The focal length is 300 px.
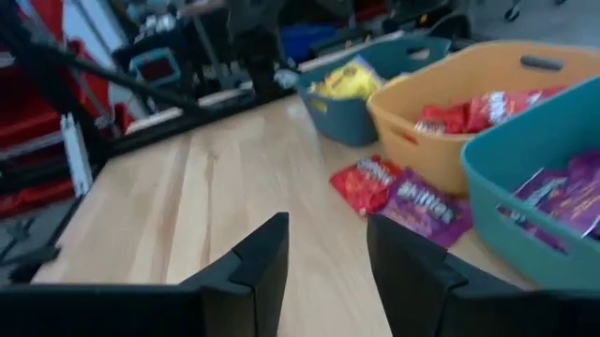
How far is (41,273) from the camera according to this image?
0.37 m

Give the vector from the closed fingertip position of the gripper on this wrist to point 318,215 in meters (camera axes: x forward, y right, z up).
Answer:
(0.220, 0.007, -0.030)

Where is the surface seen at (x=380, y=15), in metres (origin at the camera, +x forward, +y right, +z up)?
(2.861, 0.732, 1.459)

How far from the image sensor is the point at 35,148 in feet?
4.39

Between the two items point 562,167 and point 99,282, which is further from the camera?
point 99,282

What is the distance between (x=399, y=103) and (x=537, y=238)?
8.69 inches

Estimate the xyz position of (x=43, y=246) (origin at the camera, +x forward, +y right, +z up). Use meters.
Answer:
(0.412, -0.351, -0.104)

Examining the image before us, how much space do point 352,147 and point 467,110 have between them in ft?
0.50

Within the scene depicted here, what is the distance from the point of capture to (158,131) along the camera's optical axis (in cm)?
62.4

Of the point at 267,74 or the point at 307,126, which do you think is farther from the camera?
the point at 267,74

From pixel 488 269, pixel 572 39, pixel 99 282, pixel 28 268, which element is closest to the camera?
pixel 488 269

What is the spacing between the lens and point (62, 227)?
44.7 cm

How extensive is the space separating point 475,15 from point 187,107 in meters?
3.76

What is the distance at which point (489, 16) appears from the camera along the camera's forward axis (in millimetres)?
3156

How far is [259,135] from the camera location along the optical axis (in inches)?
20.73

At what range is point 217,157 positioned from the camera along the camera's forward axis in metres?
0.50

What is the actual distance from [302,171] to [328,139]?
0.260ft

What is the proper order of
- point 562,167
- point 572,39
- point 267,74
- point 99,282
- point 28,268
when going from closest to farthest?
point 562,167
point 99,282
point 28,268
point 267,74
point 572,39

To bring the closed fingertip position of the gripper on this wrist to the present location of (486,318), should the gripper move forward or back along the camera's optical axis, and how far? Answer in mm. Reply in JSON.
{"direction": "back", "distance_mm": 60}

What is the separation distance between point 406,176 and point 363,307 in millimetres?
141

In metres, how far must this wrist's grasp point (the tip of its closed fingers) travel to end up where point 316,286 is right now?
0.17

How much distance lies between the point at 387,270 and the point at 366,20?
124.50 inches

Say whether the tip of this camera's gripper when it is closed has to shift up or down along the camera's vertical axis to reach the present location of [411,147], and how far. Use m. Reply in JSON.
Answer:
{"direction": "up", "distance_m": 0.041}

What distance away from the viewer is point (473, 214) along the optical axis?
238 mm

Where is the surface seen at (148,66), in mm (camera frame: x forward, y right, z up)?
(2265, -1144, 773)

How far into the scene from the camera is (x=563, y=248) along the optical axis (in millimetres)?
188
